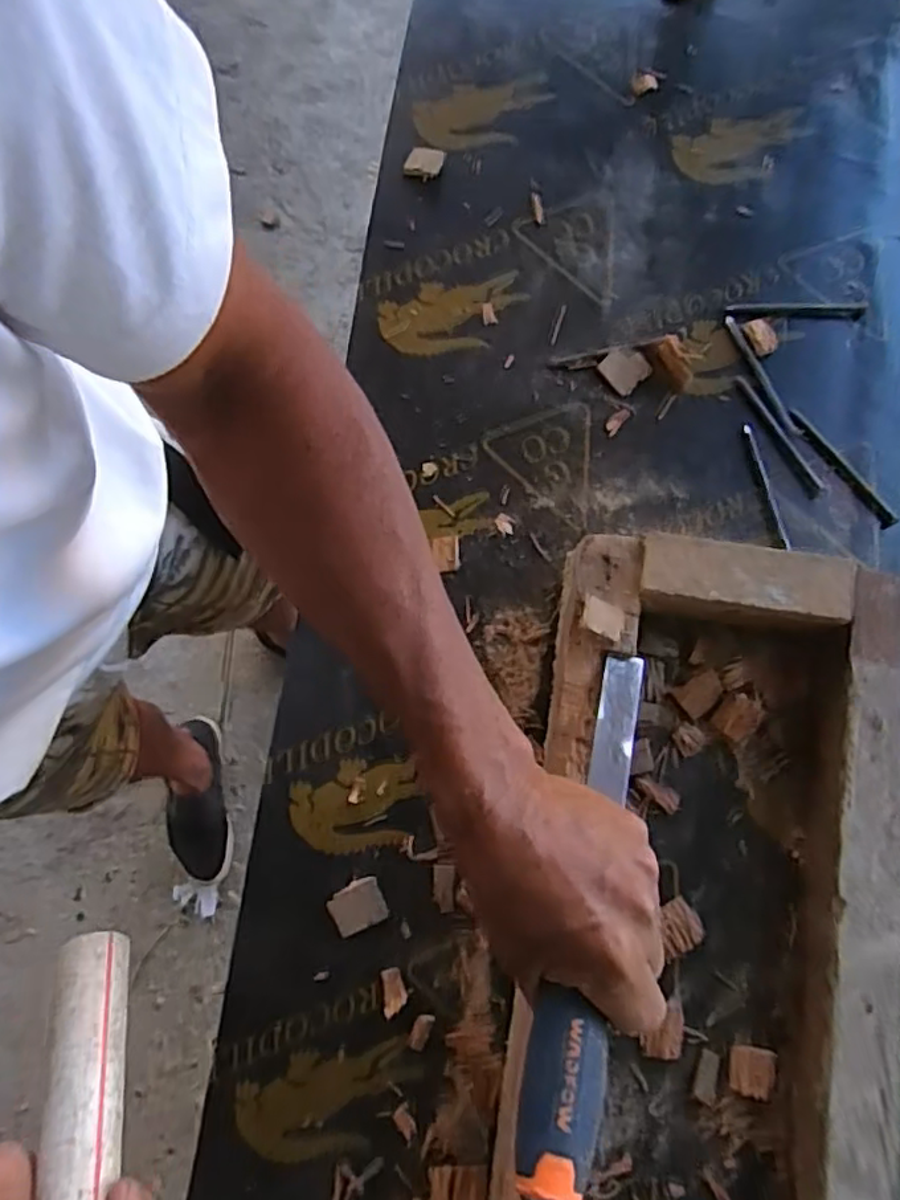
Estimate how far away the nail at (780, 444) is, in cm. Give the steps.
Opposite edges: (735, 377), (820, 494)
True size: about 10.3 cm
Size in the image = sqrt((820 - 735)^2 + (494 - 377)^2) = 145 px
Focal length: about 750 px
Distance from the camera = focal length * true size / size in the image = 750 * 10.3 / 145 = 53.3 cm
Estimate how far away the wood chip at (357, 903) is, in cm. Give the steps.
Opposite edges: (331, 918), (383, 894)
True size: about 3.5 cm
Size in the image = sqrt((383 - 331)^2 + (918 - 894)^2) = 57 px
Distance from the camera = focal length * true size / size in the image = 750 * 3.5 / 57 = 46.1 cm
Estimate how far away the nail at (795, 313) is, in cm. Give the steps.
Opposite edges: (723, 312), (866, 311)
True size: about 10.3 cm
Size in the image = sqrt((866 - 723)^2 + (312 - 311)^2) = 143 px
Distance from the camera = focal length * true size / size in the image = 750 * 10.3 / 143 = 54.0 cm
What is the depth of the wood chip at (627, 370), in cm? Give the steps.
Opposite edges: (641, 352), (608, 385)
True size: about 3.3 cm
Size in the image = sqrt((641 - 608)^2 + (385 - 352)^2) = 47 px
Distance from the camera = focal length * true size / size in the image = 750 * 3.3 / 47 = 52.7 cm
